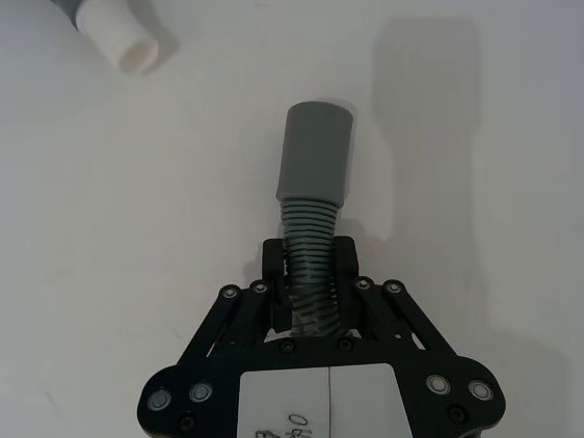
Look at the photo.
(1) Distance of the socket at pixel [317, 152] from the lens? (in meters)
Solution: 0.174
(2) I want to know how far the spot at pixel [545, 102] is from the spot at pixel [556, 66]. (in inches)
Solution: 0.7
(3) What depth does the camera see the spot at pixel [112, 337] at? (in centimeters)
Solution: 19.2
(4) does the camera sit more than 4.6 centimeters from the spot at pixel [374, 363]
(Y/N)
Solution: Y
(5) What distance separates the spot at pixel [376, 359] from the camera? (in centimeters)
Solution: 11.3
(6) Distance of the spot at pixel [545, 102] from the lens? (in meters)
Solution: 0.181
